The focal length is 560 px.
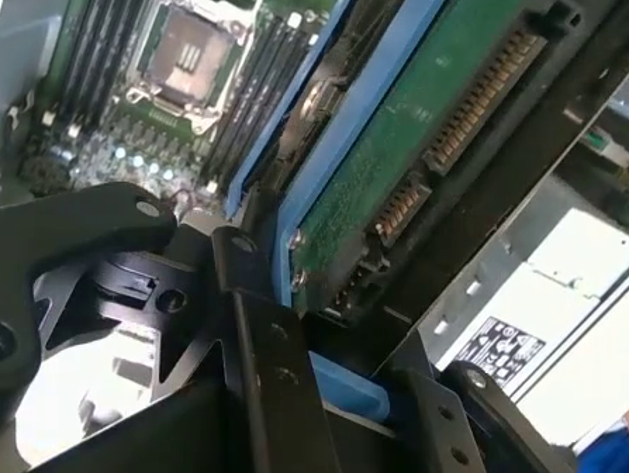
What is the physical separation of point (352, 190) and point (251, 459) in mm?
63

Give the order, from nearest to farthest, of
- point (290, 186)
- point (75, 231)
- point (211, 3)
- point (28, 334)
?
1. point (28, 334)
2. point (75, 231)
3. point (290, 186)
4. point (211, 3)

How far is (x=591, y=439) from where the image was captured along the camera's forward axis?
0.699m

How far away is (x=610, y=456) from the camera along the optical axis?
0.969 m

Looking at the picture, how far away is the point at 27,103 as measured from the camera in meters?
0.411

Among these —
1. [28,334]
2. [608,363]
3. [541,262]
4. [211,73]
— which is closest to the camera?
[28,334]

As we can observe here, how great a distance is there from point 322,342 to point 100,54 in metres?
0.383

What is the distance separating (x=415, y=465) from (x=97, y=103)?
1.382 ft

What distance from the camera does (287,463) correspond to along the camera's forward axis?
68 mm

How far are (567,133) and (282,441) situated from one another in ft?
0.217

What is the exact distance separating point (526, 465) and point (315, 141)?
0.285ft

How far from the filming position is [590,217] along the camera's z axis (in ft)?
1.143

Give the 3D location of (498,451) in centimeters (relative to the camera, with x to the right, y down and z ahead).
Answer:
(3.5, 4.1, 10.7)

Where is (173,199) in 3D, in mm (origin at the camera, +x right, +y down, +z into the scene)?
(-122, -32, 478)

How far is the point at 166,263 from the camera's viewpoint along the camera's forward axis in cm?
10.6

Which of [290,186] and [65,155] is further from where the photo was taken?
[65,155]

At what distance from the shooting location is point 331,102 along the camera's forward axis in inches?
5.69

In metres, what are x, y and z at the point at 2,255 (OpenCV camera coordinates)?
(-0.045, 0.003, 0.077)

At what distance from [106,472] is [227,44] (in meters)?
0.401

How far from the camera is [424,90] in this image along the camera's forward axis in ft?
0.350

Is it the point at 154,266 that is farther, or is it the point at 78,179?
the point at 78,179

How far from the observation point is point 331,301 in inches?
4.28

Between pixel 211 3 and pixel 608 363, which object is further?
pixel 608 363
